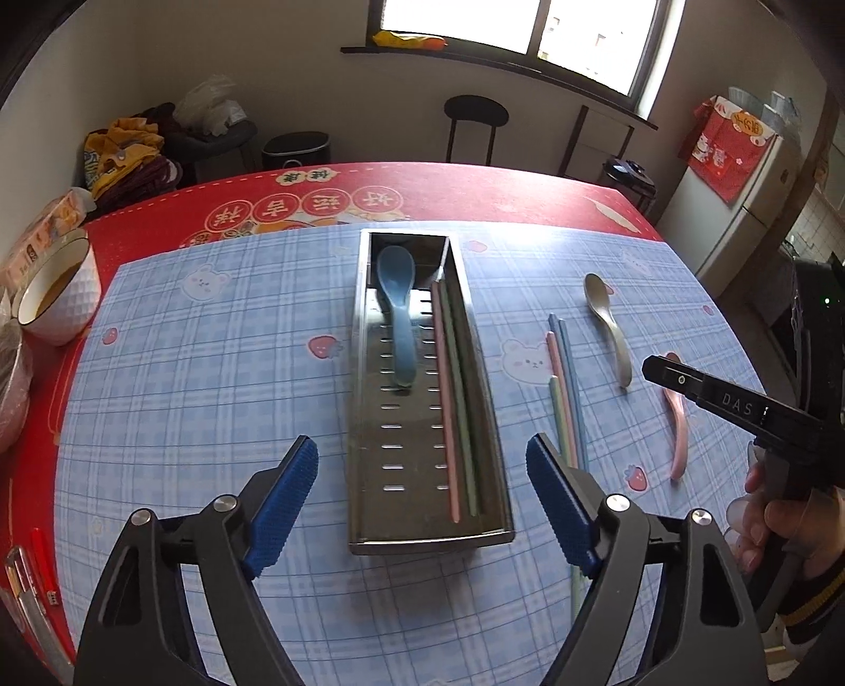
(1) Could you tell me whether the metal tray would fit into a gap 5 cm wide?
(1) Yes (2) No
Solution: (2) No
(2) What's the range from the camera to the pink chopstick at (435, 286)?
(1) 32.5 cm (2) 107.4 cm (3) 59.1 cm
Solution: (1) 32.5 cm
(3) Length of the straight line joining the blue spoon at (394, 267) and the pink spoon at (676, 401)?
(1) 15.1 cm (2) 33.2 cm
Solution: (2) 33.2 cm
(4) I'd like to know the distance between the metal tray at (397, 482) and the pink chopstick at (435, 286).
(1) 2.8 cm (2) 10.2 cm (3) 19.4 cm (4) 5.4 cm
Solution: (3) 19.4 cm
